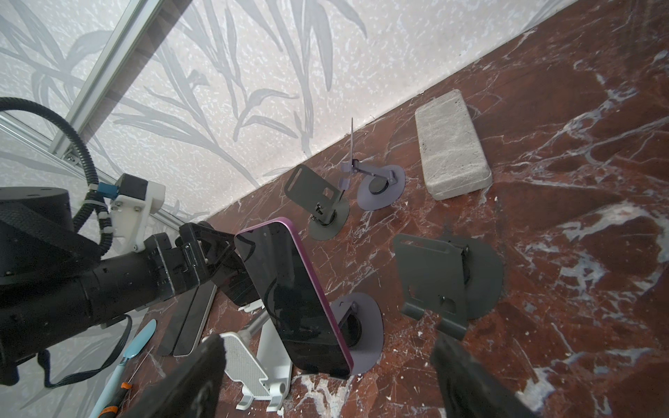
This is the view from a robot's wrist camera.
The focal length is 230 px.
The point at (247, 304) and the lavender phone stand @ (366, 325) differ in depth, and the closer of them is the lavender phone stand @ (366, 325).
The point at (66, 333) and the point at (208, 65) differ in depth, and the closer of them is the point at (66, 333).
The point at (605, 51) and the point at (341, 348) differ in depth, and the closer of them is the point at (341, 348).
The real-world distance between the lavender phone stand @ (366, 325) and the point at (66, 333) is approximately 0.27 meters.
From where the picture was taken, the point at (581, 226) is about 0.20 meters away.
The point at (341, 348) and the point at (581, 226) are 0.23 meters apart.
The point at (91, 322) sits 0.21 meters from the camera.
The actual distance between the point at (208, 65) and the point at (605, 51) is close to 0.63 meters.
